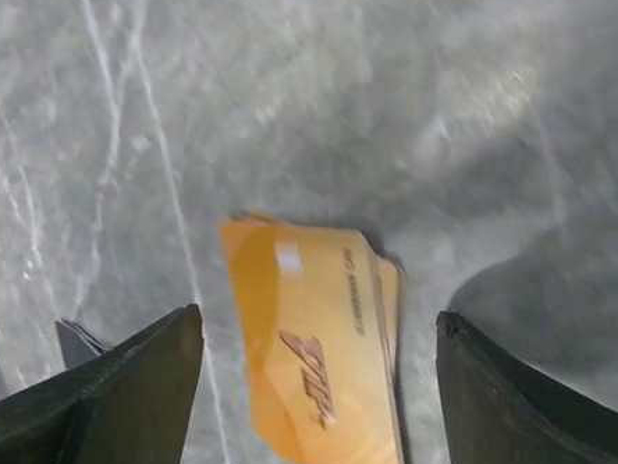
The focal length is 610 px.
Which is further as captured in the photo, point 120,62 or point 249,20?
point 120,62

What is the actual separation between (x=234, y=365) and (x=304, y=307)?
52 millimetres

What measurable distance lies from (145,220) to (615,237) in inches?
6.10

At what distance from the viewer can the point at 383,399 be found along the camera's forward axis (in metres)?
0.17

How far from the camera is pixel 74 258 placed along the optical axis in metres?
0.26

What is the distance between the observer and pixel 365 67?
14.0cm

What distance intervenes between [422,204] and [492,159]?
2.1cm

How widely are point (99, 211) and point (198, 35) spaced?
0.09m

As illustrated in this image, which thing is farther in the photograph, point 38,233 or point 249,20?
point 38,233

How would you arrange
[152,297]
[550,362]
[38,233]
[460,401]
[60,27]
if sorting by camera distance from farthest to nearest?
[38,233] → [152,297] → [60,27] → [550,362] → [460,401]

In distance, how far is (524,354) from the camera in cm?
14.0

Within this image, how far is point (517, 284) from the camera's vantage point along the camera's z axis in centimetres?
13.5

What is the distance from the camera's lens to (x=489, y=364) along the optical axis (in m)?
0.10

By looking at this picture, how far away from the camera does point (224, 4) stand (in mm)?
160

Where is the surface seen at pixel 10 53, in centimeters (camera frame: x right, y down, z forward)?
(-11.2, -6.7, 23.3)

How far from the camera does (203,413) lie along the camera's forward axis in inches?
9.38

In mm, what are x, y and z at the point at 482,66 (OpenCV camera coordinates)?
(36, -34, 123)

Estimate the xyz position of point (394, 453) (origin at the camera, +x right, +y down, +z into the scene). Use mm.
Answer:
(25, 64, 173)

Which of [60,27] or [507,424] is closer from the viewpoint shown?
[507,424]

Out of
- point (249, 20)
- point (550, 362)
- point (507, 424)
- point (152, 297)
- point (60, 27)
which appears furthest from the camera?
point (152, 297)

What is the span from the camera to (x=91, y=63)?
0.670 feet

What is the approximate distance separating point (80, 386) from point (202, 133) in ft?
0.34

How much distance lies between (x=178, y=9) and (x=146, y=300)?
0.366 ft
